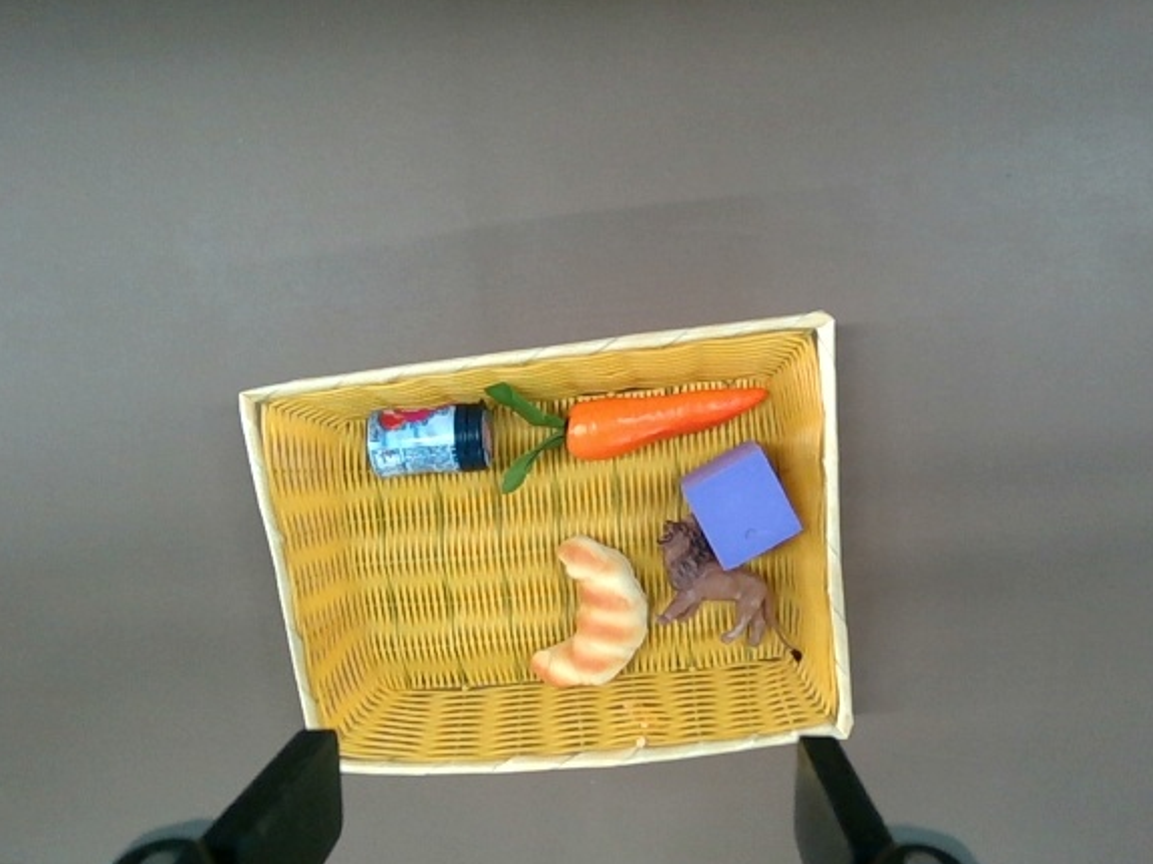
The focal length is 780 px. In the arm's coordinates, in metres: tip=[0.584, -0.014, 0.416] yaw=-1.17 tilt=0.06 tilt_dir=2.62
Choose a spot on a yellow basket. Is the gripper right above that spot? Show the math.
Yellow basket: pixel (563, 736)
Spot straight below the gripper: (634, 465)
Offset right in the image ≈ -0.054 m
Offset up in the image ≈ -0.193 m
Image right, in the arm's axes = (cos(yaw), sin(yaw)) = (cos(-1.17), sin(-1.17)) = (0.390, -0.921)
Image up, in the arm's axes = (-sin(yaw), cos(yaw)) = (0.921, 0.390)
Move = offset right * image right + offset up * image up = -0.054 * (0.390, -0.921) + (-0.193) * (0.921, 0.390) = (-0.199, -0.026) m
New position = tip + move = (0.584, -0.014) + (-0.199, -0.026) = (0.385, -0.040) m
Distance to move = sqrt((-0.199)^2 + (-0.026)^2) = 0.201 m
Lined up (within 0.02 m)? 0.201 >= 0.02, so no
